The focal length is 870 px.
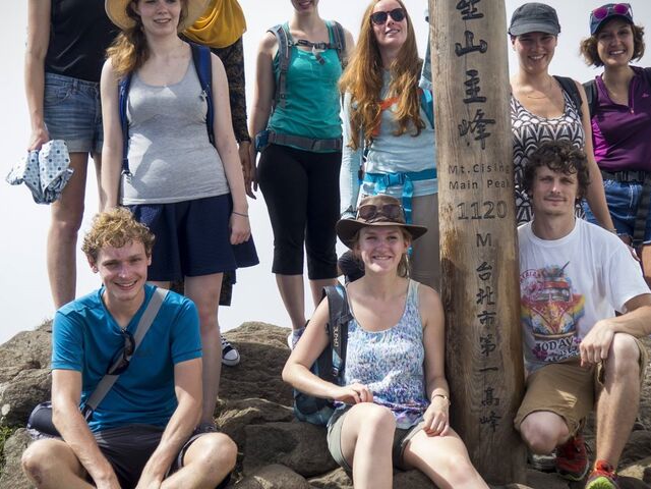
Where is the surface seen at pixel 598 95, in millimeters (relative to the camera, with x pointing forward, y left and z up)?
(6789, -2091, 1142)

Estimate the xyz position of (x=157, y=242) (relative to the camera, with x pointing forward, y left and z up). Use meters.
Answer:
(5.58, 1.08, 0.01)

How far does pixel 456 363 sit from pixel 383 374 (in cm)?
59

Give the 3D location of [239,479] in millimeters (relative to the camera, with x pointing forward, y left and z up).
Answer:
(5670, 559, -1525)

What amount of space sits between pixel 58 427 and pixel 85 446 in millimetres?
208

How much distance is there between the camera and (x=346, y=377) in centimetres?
513

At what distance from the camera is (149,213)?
554 centimetres

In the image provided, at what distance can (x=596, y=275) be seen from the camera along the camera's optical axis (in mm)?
5431

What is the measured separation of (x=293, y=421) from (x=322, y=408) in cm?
47

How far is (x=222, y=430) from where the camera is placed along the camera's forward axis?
6.05m

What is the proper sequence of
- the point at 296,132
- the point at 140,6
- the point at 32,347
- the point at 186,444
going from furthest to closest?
1. the point at 32,347
2. the point at 296,132
3. the point at 140,6
4. the point at 186,444

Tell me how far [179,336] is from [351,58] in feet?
7.98

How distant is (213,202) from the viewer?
18.4 ft

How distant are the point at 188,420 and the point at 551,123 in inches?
120

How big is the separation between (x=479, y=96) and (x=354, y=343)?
1.69 metres

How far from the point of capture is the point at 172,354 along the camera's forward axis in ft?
16.4

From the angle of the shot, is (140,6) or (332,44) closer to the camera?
(140,6)

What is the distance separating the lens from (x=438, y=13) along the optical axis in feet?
18.0

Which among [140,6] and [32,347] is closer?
[140,6]

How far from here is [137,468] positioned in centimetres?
488

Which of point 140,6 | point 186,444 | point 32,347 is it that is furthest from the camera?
point 32,347

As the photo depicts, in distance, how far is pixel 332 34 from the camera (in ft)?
22.5
